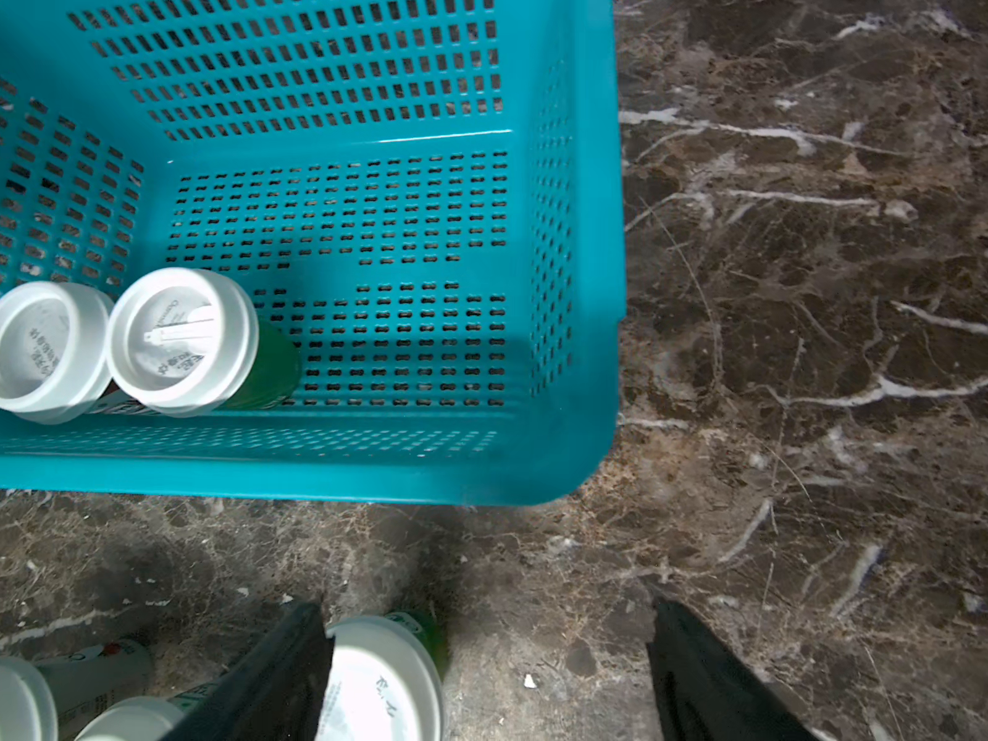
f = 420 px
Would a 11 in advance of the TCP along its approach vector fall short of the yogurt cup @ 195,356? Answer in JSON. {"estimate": false}
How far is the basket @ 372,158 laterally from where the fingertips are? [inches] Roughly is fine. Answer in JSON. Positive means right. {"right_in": -3}
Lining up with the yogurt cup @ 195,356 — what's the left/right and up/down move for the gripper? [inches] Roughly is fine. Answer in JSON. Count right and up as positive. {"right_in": -6, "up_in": 0}
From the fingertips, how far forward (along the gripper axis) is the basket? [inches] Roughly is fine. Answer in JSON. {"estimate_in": 11}
